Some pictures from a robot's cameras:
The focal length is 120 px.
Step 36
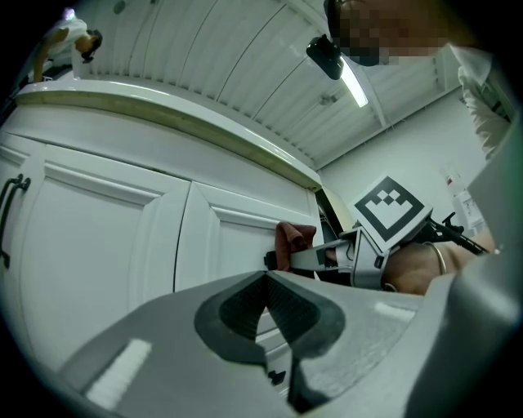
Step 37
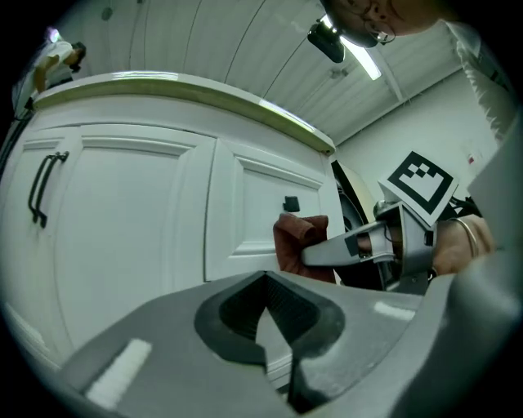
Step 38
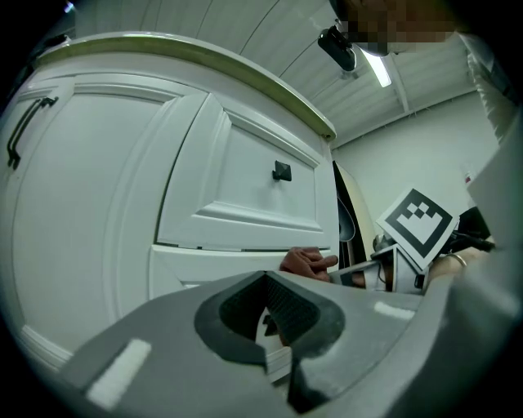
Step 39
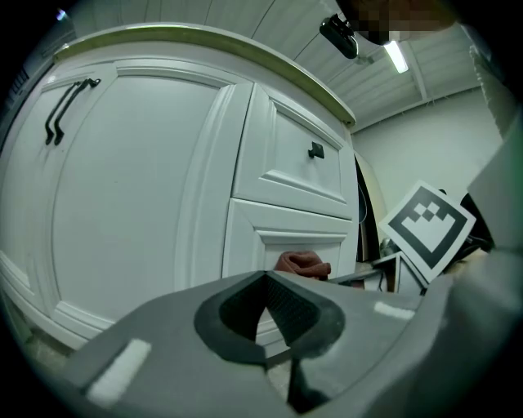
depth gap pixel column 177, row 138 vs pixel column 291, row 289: 0.045 meters
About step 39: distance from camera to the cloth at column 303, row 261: 0.155 meters
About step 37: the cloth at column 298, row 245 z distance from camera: 0.164 meters
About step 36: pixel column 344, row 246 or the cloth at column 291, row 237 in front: Pixel column 344, row 246
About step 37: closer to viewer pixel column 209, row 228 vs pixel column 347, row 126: Pixel column 209, row 228
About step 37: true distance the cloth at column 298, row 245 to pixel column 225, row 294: 0.121 meters
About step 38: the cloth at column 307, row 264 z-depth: 0.137 meters
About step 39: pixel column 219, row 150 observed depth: 0.137 meters
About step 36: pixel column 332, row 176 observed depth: 2.470 meters
